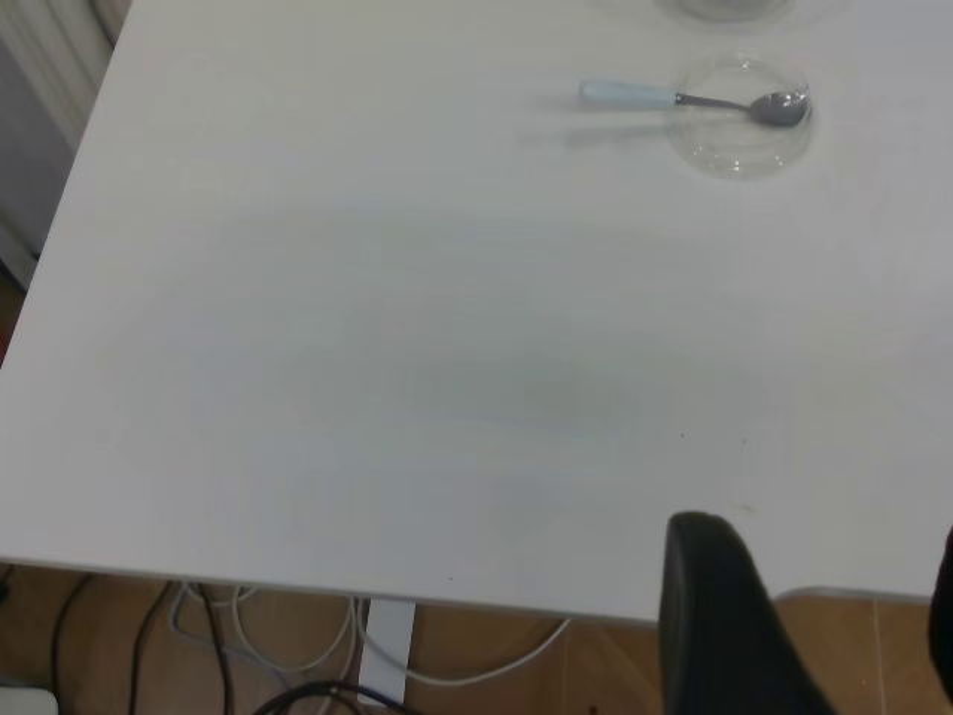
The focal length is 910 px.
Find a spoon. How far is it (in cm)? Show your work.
Location: (779, 107)
Edge pixels: (580, 97), (808, 110)
Size in pixels = sqrt((808 - 580)^2 + (110 - 97)^2) = 228 px
Actual size ≈ 13.8 cm
Distance = focal length * actual size / size in pixels = 910 * 13.8 / 228 = 55.1 cm
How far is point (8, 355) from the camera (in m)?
0.52
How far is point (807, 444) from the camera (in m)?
0.48
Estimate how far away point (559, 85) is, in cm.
58.3
